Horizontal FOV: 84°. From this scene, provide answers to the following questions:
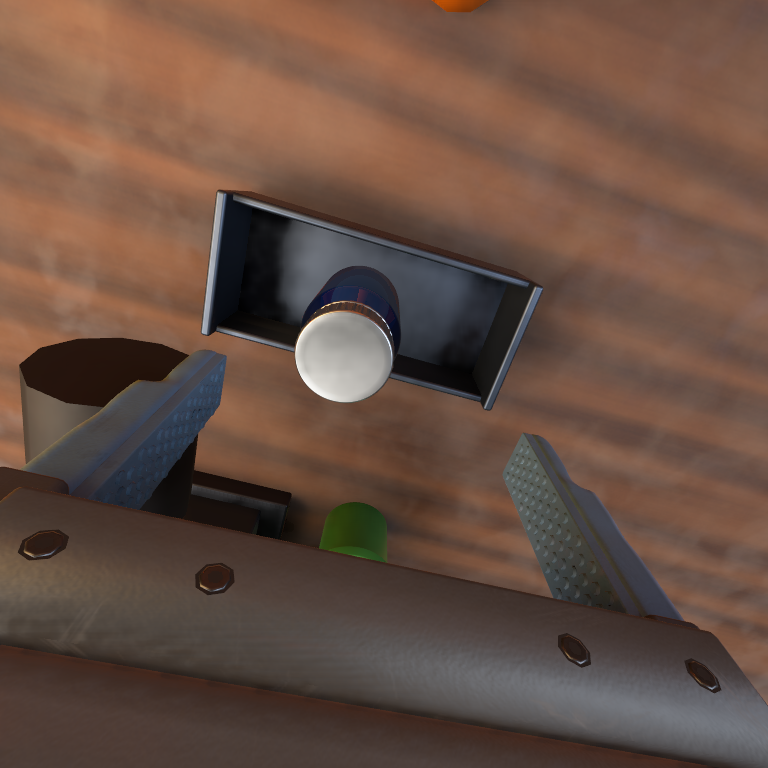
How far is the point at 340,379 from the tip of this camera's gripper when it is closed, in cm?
4.3

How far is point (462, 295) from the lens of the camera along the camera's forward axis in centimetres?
28.0

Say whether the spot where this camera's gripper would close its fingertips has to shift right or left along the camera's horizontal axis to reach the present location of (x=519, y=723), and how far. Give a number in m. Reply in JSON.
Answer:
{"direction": "right", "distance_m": 0.019}

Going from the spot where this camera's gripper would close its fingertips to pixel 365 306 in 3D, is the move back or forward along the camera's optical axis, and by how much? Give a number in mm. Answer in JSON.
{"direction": "forward", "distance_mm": 42}

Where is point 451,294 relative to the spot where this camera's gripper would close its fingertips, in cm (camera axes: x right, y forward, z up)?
(4.8, 12.7, 7.2)

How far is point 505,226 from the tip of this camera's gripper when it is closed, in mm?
182

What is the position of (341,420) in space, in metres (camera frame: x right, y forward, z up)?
(-0.033, 0.328, -0.028)

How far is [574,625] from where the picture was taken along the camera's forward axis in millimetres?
64

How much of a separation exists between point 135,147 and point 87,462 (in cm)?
25.3

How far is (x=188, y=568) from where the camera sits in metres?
0.05

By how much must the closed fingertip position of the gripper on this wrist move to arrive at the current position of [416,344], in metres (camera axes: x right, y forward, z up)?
(0.026, 0.142, 0.040)

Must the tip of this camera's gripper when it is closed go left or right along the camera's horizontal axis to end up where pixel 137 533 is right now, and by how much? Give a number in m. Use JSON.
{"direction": "left", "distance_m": 0.029}

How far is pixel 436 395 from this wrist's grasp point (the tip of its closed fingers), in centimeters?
17.1

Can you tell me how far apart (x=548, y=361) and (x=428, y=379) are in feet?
0.32

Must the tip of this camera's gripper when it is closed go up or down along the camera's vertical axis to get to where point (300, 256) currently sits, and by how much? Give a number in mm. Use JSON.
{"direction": "up", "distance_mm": 94}

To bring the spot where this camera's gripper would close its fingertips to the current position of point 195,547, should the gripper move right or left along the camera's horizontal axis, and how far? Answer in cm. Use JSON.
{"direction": "left", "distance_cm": 2.2}

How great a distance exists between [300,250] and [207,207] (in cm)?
6.4

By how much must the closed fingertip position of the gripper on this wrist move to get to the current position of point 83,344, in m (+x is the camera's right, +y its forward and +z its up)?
(-0.109, 0.006, 0.027)

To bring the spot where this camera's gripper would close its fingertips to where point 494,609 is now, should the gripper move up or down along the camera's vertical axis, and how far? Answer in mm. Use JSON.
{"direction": "down", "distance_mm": 21}

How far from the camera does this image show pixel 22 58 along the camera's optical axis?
0.783 ft
